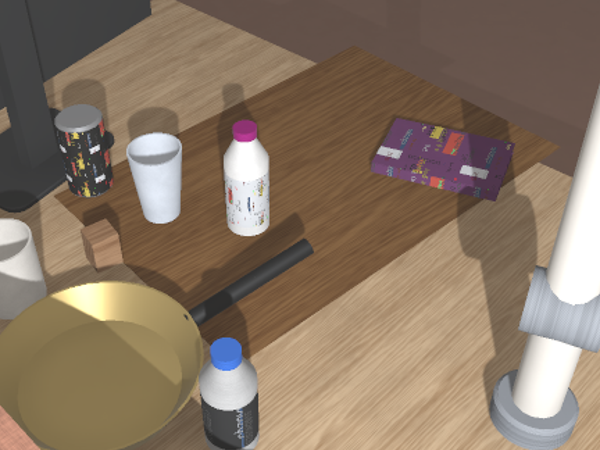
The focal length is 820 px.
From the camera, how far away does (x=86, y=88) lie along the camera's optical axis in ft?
4.504

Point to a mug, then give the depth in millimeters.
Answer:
(9, 277), 937 millimeters

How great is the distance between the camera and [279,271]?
3.186 feet

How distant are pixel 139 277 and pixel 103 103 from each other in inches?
16.56

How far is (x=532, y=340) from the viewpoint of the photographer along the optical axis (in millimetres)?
805

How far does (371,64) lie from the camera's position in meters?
1.425

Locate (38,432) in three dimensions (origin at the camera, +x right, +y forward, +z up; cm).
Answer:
(-28.0, 85.9, -22.3)

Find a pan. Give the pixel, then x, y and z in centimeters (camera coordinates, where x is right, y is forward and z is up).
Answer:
(109, 361), at (-22.0, 93.2, -15.8)

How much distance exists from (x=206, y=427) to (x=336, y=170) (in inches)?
19.34

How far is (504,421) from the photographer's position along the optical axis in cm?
86.3

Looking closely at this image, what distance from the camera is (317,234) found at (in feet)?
3.622

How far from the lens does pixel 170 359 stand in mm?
938

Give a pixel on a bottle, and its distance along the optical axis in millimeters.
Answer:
(246, 181), 1036 millimeters

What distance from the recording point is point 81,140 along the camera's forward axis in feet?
3.555

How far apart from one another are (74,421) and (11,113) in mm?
482

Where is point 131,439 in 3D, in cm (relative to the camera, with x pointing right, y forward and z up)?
(-17.8, 85.7, -22.6)
